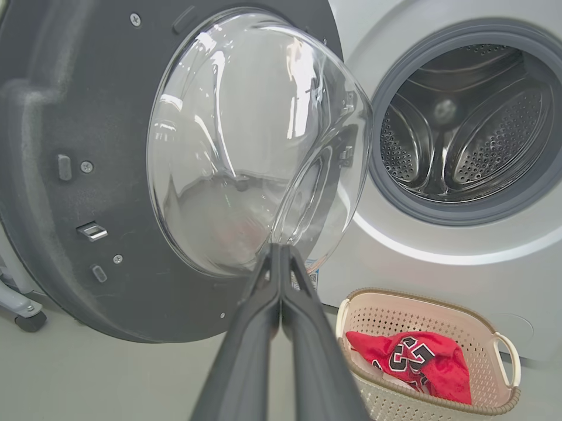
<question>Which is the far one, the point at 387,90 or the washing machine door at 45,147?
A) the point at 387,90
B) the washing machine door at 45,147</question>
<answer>A) the point at 387,90</answer>
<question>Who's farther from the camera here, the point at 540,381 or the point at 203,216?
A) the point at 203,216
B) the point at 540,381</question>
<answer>B) the point at 540,381</answer>
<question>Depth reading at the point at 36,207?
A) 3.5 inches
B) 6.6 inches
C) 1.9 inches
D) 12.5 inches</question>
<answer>B) 6.6 inches</answer>
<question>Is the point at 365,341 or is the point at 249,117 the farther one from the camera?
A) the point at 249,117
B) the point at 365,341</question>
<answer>B) the point at 365,341</answer>
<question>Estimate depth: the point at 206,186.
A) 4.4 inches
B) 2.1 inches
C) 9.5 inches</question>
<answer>C) 9.5 inches</answer>
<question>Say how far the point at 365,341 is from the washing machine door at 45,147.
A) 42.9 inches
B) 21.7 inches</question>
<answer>B) 21.7 inches</answer>
